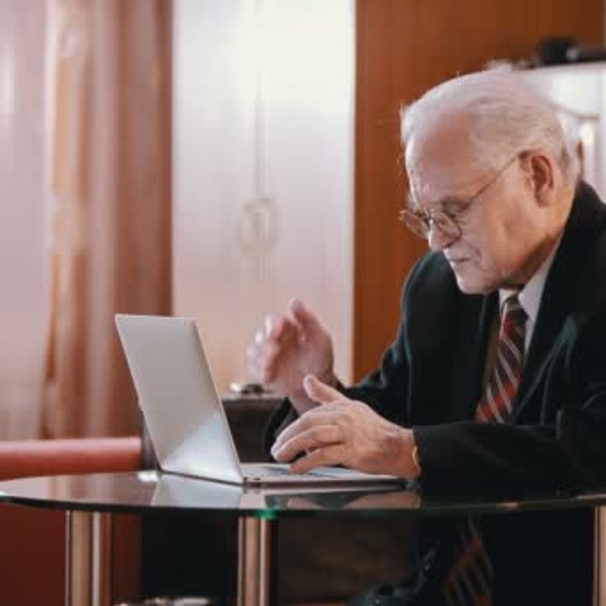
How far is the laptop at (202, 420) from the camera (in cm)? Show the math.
Edges: (120, 313), (345, 486)
Actual size ≈ 35.1 cm
Size in the image = √((345 - 120)² + (486 - 313)²) = 284 px
Focal length ≈ 3310 px
Depth = focal length × actual size / size in the image = 3310 × 35.1 / 284 = 409.1 cm
